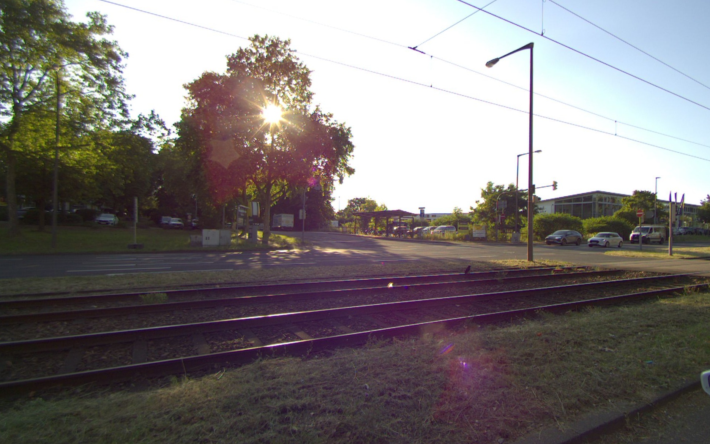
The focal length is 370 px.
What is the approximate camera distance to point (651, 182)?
6048 centimetres

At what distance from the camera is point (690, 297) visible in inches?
299

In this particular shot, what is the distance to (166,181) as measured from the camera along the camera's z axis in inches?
1818

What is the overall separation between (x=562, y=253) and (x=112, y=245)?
27394 millimetres

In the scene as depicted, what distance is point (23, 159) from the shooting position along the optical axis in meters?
30.2

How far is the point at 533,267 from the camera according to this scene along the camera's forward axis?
573 inches

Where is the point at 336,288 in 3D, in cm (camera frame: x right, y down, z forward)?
(-42, 146, 861)

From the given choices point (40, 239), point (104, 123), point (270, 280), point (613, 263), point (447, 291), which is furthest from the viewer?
point (104, 123)

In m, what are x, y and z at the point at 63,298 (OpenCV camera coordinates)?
(-5.72, 1.45, 7.37)

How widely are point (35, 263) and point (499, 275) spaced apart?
1694cm

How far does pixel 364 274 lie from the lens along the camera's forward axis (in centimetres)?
1161

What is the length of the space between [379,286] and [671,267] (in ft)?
42.1

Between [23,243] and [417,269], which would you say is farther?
[23,243]

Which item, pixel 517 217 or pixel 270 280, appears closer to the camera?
pixel 270 280

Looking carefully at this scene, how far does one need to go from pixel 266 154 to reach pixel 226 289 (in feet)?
102

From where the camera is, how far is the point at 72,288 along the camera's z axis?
8136mm

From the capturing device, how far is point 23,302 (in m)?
7.13

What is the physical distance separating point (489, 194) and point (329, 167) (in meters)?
21.3

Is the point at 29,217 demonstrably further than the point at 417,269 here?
Yes

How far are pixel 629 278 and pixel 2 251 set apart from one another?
94.3 feet

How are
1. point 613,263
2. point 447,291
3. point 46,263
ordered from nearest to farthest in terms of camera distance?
point 447,291
point 46,263
point 613,263

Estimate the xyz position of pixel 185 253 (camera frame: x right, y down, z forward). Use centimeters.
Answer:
(-910, 166, 2017)

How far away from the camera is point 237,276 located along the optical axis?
33.2 feet
